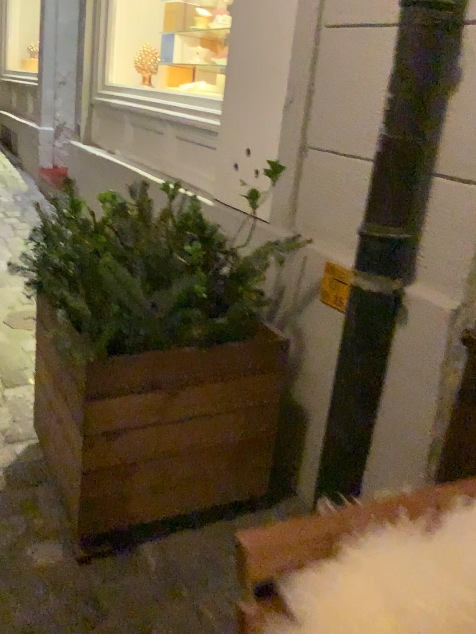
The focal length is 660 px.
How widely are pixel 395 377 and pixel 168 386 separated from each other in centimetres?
53

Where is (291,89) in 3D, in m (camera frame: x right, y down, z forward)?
(0.15, -0.65, 1.86)

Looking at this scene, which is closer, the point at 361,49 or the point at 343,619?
the point at 343,619

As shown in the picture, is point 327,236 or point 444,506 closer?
point 444,506

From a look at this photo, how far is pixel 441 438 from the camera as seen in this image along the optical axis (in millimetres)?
1356

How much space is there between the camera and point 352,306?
1508mm

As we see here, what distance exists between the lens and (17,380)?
224 cm

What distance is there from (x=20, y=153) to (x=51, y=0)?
1156 mm

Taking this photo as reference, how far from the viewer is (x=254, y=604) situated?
1.98 ft

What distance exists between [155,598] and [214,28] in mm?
2774

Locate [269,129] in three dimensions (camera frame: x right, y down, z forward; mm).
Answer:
(98, -582, 2013)

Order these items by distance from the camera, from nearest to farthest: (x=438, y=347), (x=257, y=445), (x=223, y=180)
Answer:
(x=438, y=347) → (x=257, y=445) → (x=223, y=180)

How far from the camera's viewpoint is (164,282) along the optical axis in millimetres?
1616

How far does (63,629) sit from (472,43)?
151 cm

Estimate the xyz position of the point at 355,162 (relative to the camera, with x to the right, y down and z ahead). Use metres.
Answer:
(0.30, -0.40, 1.67)

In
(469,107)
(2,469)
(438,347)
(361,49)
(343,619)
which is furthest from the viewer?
(2,469)

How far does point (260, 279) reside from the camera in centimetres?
180

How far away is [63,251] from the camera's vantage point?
1527 mm

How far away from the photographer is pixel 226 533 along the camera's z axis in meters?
1.74

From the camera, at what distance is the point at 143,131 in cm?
303

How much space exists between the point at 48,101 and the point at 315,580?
175 inches

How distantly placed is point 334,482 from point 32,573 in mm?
752
